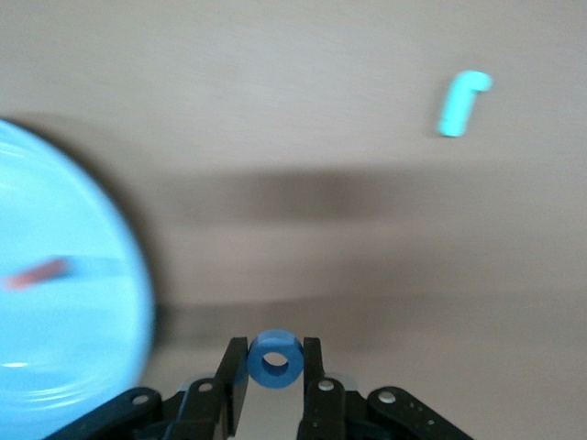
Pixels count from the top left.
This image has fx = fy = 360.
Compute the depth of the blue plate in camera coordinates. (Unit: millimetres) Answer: 220
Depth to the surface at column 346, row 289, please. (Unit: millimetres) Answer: 213
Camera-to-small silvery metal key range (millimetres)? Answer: Can't see any small silvery metal key
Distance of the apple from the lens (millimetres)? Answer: Apple not visible
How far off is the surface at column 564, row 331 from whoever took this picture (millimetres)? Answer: 216
